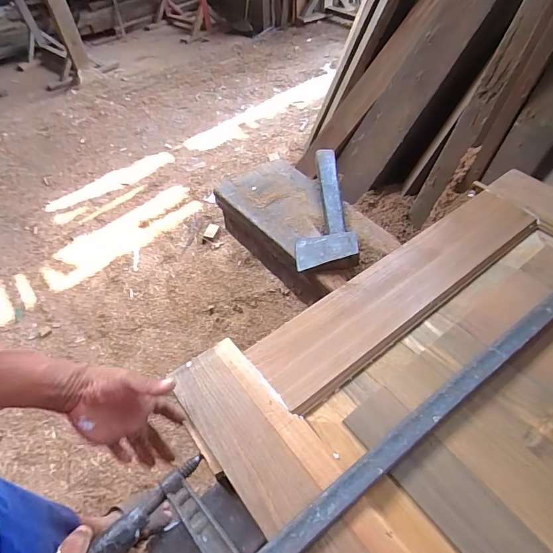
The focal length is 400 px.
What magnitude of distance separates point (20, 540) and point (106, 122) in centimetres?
248.9

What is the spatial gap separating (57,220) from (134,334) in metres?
0.860

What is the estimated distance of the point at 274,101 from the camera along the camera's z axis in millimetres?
2595

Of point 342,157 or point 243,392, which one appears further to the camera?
point 342,157

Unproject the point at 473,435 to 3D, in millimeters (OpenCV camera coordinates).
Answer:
(240, 194, 482)

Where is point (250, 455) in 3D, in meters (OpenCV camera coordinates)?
(-0.030, 0.213, 0.471)

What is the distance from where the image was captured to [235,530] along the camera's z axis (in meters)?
0.452

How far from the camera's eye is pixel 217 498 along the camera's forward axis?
0.472m

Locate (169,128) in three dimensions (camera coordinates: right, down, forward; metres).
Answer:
(-0.677, -0.932, 2.505)

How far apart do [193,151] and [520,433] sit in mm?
2166

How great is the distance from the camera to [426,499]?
1.444 ft

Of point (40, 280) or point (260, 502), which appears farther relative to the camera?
point (40, 280)

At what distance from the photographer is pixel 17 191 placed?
2.085 metres

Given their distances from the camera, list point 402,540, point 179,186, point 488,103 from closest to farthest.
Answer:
point 402,540, point 488,103, point 179,186

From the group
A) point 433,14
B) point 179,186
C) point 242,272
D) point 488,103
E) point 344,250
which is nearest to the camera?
point 344,250

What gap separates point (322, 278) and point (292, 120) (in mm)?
2011

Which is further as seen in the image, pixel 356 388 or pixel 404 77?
pixel 404 77

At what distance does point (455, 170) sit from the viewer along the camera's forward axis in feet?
4.274

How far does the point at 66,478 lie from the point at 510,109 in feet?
5.477

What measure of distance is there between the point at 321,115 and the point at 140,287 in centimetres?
121.8

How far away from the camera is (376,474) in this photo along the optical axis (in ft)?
1.442

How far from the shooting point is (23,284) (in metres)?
1.708

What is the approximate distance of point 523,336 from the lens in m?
0.546
